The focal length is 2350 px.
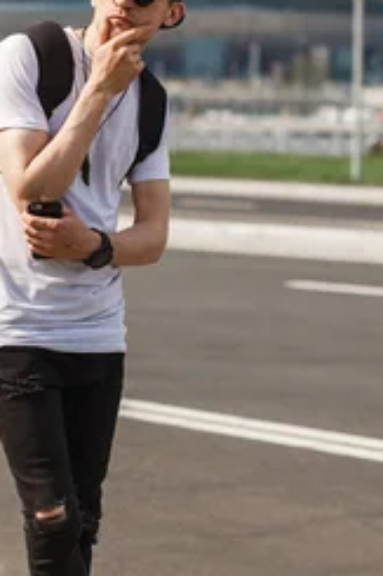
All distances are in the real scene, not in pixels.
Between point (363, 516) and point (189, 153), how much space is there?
138 feet

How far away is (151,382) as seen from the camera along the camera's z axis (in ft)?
41.6

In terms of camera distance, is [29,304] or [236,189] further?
[236,189]

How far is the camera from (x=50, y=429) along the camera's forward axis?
484 cm

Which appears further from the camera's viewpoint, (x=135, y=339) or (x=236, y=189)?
(x=236, y=189)

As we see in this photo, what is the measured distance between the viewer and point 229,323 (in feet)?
52.6

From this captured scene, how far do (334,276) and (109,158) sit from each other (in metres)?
15.6

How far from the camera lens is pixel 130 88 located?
194 inches

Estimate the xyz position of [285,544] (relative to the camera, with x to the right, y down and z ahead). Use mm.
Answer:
(320, 872, 8121)

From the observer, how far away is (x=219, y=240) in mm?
23883

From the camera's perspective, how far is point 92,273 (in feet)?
15.9

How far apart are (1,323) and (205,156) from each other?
43.9 metres

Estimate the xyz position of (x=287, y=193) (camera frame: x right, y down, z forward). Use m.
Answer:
(1.48, -1.45, 36.26)

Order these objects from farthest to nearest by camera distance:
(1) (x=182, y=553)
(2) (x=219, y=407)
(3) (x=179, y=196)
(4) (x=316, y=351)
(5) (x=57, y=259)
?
1. (3) (x=179, y=196)
2. (4) (x=316, y=351)
3. (2) (x=219, y=407)
4. (1) (x=182, y=553)
5. (5) (x=57, y=259)

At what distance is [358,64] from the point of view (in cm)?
4148

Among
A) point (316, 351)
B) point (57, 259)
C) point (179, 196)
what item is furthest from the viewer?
point (179, 196)

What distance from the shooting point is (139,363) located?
13.7 metres

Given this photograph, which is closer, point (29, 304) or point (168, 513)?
point (29, 304)

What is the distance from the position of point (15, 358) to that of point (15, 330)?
0.06m

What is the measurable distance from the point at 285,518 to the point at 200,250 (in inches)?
594

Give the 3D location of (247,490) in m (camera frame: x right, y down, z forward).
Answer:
(0.22, 0.78, 9.23)

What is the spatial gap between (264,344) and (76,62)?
9953 mm

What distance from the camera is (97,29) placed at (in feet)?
15.4
